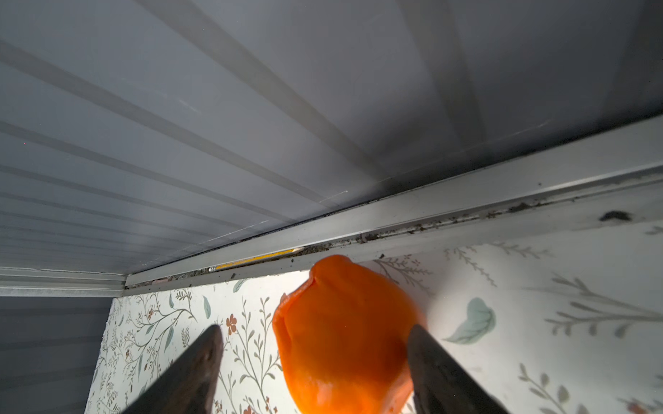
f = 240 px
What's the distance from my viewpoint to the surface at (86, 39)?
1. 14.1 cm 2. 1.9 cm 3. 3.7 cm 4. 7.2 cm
4.
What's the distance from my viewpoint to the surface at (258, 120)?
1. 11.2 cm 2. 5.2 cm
1.
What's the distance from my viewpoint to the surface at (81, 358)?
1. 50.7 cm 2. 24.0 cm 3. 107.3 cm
1.
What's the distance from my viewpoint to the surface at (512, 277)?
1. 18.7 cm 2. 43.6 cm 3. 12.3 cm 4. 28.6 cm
3.
